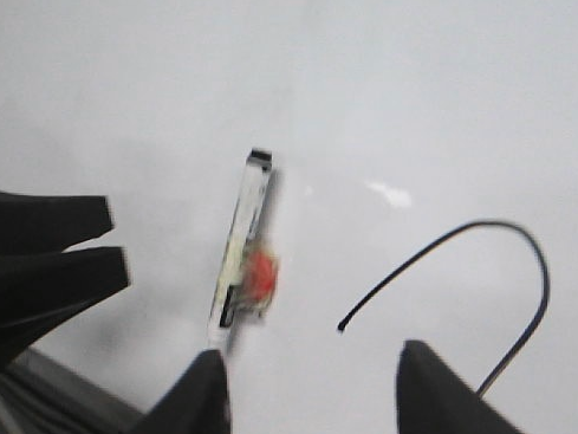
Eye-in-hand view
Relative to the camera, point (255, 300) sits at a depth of 35.6 centimeters.
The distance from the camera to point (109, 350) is 46.2 centimeters.
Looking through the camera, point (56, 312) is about 26.4 centimeters away.
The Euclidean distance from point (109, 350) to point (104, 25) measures 25.8 centimeters.
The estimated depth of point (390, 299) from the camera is 30.4 centimeters.
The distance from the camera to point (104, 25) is 47.5 centimeters.
